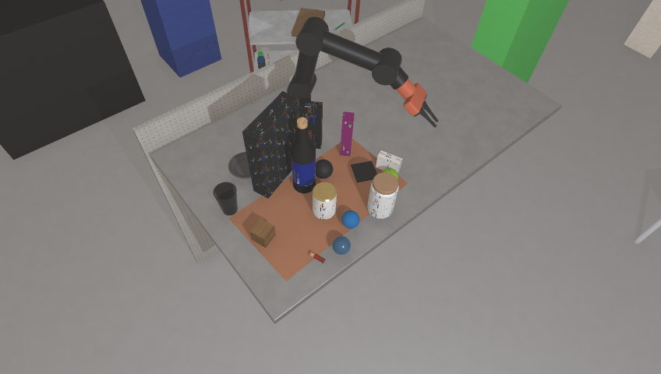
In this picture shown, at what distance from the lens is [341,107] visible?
170.9 centimetres

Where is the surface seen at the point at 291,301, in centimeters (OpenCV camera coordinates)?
(-11.1, 32.5, 124.2)

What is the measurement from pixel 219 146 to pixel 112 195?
1.26 m

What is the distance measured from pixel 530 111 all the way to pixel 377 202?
82.2 cm

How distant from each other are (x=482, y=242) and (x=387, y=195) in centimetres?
128.6

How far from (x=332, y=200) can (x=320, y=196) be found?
0.04 m

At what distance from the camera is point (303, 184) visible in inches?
55.96

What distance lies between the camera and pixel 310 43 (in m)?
1.30

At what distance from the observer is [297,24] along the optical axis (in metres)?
2.49

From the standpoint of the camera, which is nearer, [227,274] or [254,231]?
[254,231]

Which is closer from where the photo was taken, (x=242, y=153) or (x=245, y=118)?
(x=242, y=153)

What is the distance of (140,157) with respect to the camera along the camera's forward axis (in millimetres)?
2665

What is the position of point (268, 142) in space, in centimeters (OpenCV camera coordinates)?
(-17.9, -12.9, 127.0)

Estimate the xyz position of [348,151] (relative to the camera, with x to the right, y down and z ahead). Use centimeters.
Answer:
(6.4, -12.5, 154.4)

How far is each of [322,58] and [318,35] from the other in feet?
1.84

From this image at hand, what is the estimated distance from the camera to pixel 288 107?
1.29 metres

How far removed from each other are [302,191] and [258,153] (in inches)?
9.64

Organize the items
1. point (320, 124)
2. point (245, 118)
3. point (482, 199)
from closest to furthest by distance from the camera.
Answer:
point (320, 124) < point (245, 118) < point (482, 199)

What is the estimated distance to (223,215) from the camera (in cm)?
140.5

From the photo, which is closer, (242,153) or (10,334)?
(242,153)

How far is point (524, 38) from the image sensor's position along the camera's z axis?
93.54 inches

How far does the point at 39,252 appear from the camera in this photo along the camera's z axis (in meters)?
2.27

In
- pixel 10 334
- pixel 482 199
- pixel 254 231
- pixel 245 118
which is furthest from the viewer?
pixel 482 199
